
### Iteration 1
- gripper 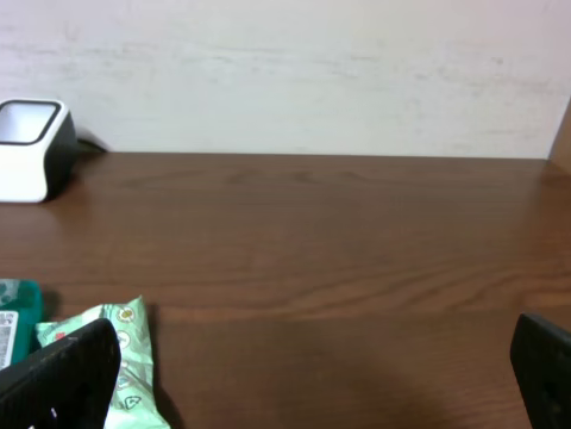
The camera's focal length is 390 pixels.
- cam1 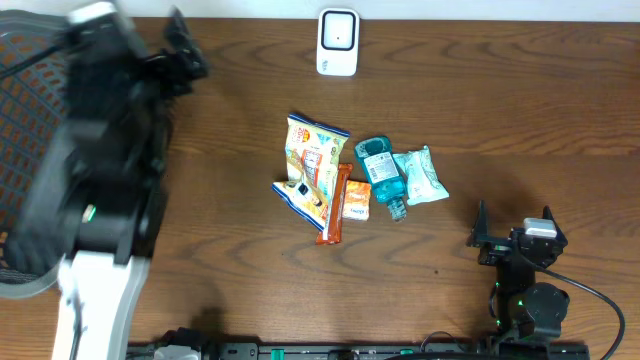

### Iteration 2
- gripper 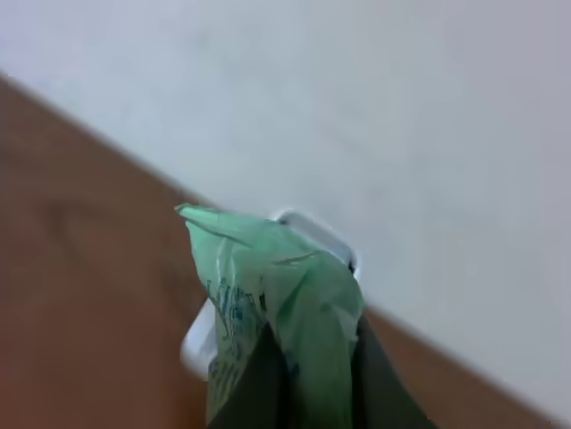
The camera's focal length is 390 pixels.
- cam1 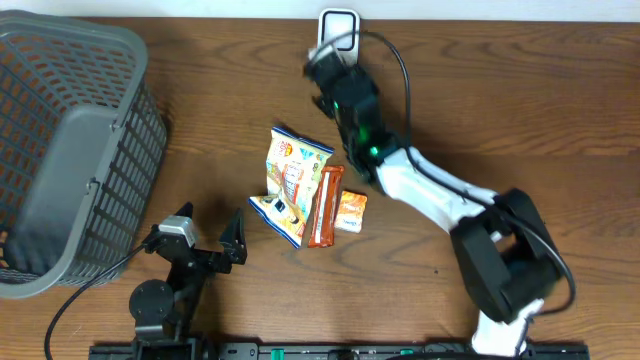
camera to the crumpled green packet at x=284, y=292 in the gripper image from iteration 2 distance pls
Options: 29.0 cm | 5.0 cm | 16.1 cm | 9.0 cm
9.0 cm
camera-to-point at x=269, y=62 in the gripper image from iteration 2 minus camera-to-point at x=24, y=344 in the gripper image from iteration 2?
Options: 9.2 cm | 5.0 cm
5.0 cm
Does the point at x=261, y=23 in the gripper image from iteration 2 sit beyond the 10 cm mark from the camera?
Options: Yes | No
Yes
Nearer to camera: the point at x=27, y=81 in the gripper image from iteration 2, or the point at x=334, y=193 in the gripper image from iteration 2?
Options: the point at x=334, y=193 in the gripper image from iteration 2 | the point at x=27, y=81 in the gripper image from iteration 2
the point at x=334, y=193 in the gripper image from iteration 2
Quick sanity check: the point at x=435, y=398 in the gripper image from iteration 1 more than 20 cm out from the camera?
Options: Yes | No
Yes
